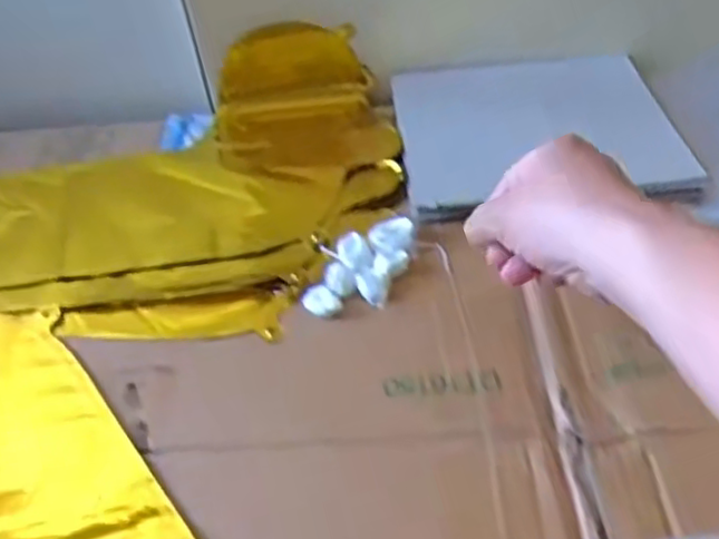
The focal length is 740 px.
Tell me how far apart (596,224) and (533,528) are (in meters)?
0.146

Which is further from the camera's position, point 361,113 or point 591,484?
point 361,113

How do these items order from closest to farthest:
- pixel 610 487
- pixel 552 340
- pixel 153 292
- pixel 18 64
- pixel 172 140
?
pixel 610 487 → pixel 552 340 → pixel 153 292 → pixel 172 140 → pixel 18 64

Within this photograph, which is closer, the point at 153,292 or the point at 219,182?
the point at 153,292

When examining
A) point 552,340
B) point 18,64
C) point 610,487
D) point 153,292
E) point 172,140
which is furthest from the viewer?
point 18,64

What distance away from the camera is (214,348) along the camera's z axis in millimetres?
439

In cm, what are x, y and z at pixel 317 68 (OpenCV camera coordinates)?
(-3.4, -16.2, 59.6)

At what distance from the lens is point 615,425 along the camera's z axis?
1.244 feet

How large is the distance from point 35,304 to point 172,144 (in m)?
0.187

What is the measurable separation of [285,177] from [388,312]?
0.503 feet

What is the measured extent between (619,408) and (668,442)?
2.9cm

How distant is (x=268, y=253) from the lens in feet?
1.619

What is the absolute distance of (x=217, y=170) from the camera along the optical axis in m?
0.554

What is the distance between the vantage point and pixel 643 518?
348mm

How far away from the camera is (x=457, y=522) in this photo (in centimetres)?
35.0

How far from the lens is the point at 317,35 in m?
0.579

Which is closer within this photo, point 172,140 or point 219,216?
point 219,216

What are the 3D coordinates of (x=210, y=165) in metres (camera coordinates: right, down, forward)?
(-0.113, -0.079, 0.560)

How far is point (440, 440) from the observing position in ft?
1.249

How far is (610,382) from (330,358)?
154 millimetres

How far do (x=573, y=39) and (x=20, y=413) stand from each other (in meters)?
0.588

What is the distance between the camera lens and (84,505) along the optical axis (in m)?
0.369

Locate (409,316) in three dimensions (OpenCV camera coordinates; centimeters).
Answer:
(3.0, 2.8, 44.4)
